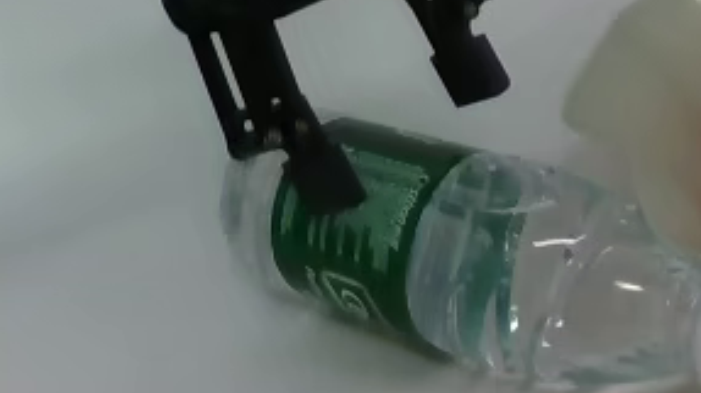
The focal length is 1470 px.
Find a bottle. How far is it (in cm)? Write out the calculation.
Pixel: (509, 267)
Opposite edges: (479, 370), (547, 166)
Apparent span = √((547 − 479)² + (370 − 166)²) = 215 px
Physical span ≈ 6.0 cm
Distance from the camera = focal length × physical span / apparent span = 1470 × 6.0 / 215 = 41.0 cm
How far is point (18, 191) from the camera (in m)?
0.600
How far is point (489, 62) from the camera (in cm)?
42.7
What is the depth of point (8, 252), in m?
0.560
